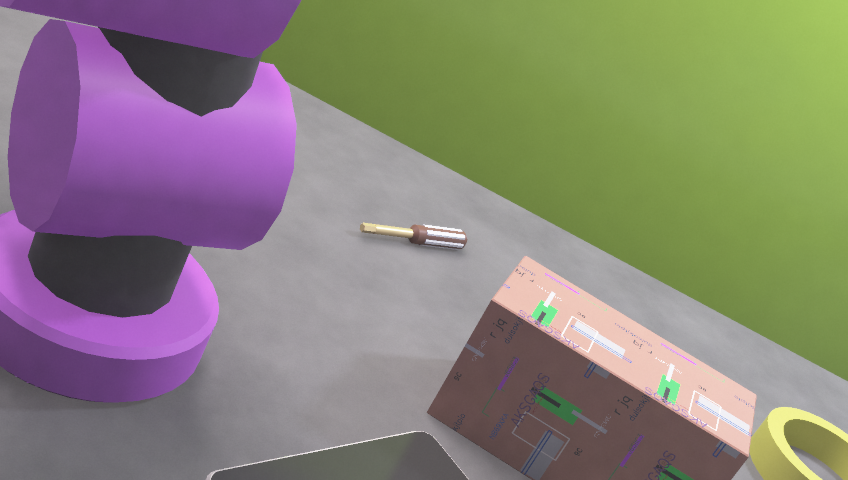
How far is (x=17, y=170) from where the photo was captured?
19.71 inches

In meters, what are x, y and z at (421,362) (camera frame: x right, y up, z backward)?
(-0.002, -0.075, -0.667)

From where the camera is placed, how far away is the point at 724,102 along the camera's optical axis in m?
1.08

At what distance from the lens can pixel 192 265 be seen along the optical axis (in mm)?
582

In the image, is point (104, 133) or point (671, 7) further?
point (671, 7)

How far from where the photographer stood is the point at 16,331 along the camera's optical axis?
492mm

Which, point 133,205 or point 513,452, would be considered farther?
point 513,452

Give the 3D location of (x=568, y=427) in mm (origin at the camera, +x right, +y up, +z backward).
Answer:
(79, -103, -597)

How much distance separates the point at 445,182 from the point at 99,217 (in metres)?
0.47

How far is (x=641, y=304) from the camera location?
2.886 ft

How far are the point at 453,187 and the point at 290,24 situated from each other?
0.35 metres

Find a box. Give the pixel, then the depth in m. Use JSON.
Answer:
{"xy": [589, 391], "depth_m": 0.586}

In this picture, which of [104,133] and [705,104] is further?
[705,104]

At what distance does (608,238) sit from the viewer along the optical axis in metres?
1.17

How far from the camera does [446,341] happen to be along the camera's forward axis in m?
0.70

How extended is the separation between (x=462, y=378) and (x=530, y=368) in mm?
41

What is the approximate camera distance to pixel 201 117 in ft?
1.56

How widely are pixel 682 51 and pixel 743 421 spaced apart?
0.56m
